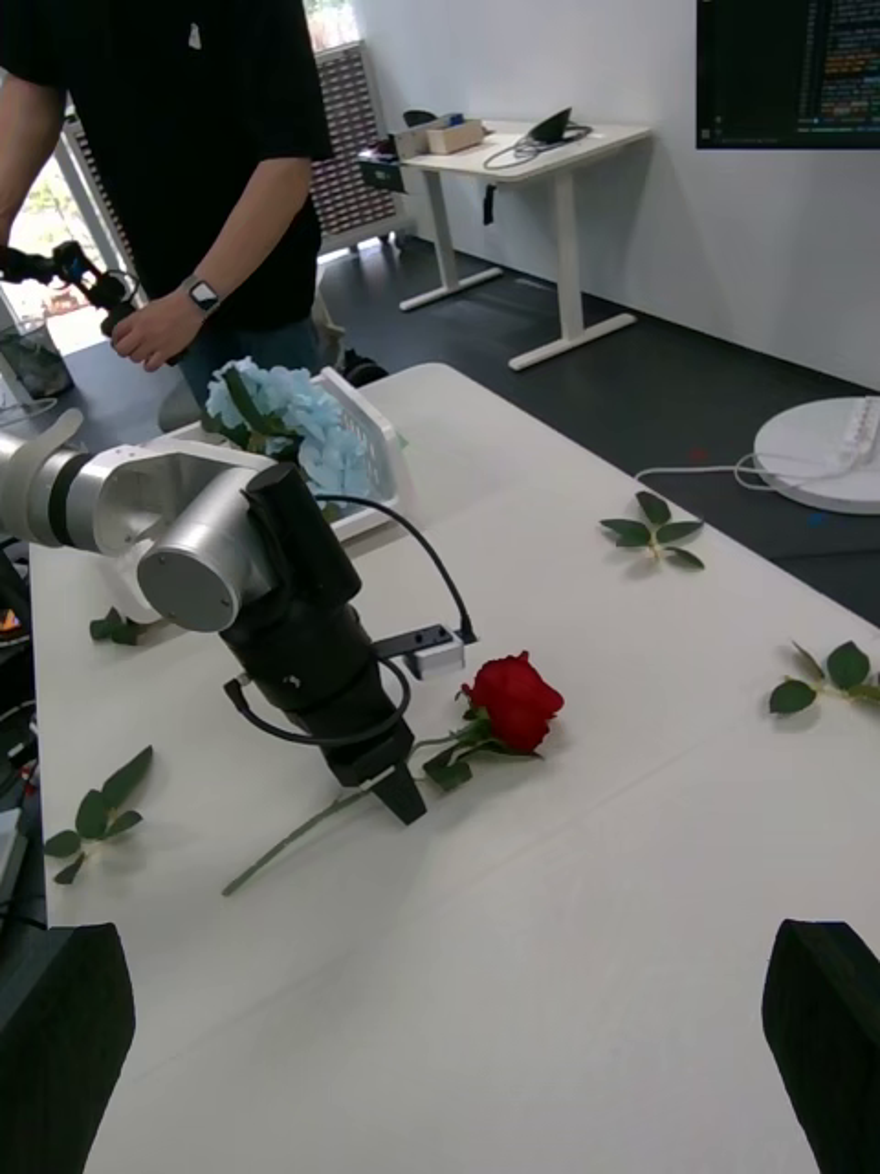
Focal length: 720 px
Would a 100 millimeters slot accommodate the red flower at <517, 703> widthwise? Yes or no?
Yes.
Estimate the true distance between the green stem at <349, 800> and the red flower at <517, 703>. (Unit: millimeters)
Roughly 163 millimeters.
